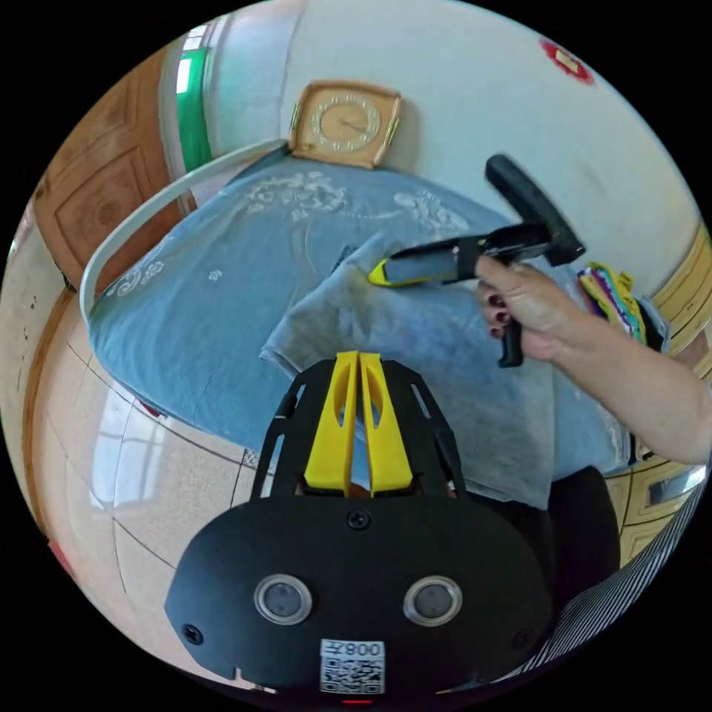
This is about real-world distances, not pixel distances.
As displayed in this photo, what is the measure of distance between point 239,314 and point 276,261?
0.14 metres

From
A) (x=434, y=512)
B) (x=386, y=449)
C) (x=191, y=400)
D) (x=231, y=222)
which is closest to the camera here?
(x=434, y=512)

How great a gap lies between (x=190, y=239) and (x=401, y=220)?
59.6cm

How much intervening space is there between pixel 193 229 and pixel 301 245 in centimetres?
33.7

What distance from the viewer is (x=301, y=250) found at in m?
0.40

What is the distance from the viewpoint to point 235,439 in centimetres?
24.8

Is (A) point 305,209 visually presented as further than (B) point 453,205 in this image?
No

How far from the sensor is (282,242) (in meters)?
0.40

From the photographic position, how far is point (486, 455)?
0.858 ft

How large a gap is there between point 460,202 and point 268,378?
1.10m

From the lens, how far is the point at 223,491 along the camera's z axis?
0.71 meters

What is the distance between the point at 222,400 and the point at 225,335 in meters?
0.10

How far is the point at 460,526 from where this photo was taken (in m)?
0.04

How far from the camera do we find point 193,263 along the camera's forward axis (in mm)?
334

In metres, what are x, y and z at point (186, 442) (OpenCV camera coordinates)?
(-0.827, 0.380, 0.748)

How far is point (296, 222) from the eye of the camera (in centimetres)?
44.8

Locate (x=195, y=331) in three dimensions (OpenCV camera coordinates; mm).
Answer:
(-270, -52, 278)

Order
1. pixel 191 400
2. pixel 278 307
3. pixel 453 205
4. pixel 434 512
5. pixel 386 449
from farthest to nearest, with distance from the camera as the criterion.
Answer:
pixel 453 205, pixel 278 307, pixel 191 400, pixel 386 449, pixel 434 512

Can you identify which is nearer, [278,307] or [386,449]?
[386,449]

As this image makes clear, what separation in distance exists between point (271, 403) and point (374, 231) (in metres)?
0.49

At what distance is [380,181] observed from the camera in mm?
673

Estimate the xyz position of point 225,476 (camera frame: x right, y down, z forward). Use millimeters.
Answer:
(-599, 509, 739)

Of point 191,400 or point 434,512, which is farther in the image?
point 191,400
